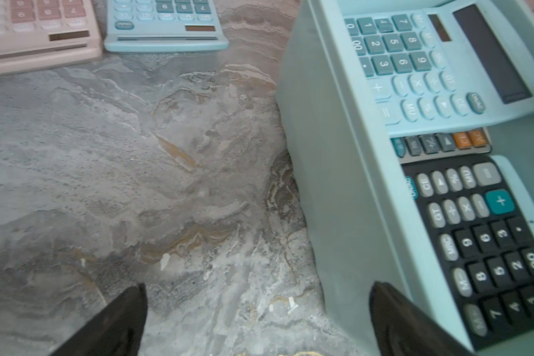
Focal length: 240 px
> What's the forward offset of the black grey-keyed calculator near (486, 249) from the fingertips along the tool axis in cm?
6
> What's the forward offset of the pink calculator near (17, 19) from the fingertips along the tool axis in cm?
19
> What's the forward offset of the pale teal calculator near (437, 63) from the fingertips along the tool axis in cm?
14
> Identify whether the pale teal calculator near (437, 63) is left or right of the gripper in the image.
right
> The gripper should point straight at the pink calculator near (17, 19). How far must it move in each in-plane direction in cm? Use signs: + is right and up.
-23, 10
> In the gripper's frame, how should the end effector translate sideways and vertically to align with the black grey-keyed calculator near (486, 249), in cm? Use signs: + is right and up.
16, -4
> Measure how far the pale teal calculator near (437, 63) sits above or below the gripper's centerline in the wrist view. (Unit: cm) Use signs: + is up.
7
